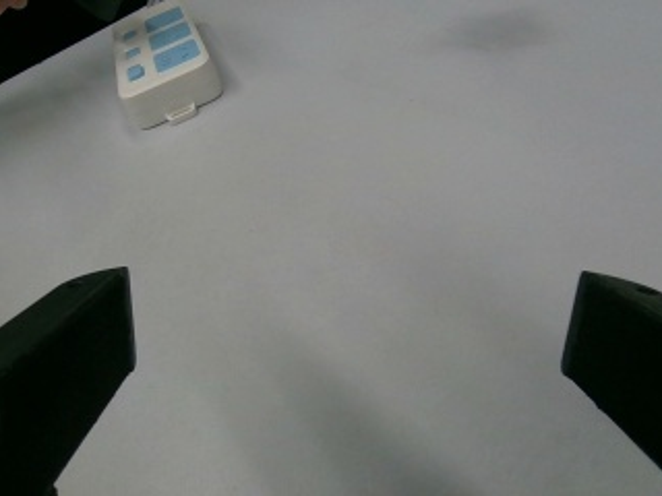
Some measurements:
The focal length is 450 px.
how far is it the point at [261, 381] to the point at [162, 187]
Use m.
about 0.15 m

Estimate the real-world distance between the point at [85, 470] and the point at [305, 404]. Use m.
about 0.09 m

Which is nearer to the camera, would you say: the point at [158, 265] or the point at [85, 470]?
the point at [85, 470]

What's the straight distance from the point at [416, 321] over to the point at [158, 265] (m)?
about 0.14 m

